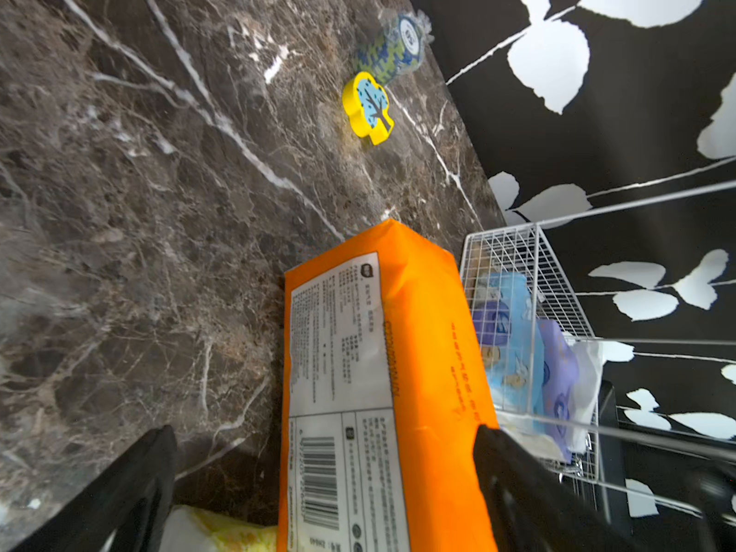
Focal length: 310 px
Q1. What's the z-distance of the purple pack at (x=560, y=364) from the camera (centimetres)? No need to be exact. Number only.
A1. 40

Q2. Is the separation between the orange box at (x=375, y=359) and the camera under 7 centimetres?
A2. Nope.

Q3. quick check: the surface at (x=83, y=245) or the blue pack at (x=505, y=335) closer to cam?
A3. surface at (x=83, y=245)

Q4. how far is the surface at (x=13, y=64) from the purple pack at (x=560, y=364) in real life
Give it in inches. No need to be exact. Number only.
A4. 20

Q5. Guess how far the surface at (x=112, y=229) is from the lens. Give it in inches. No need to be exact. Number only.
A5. 5

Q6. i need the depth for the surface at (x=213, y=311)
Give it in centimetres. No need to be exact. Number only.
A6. 17

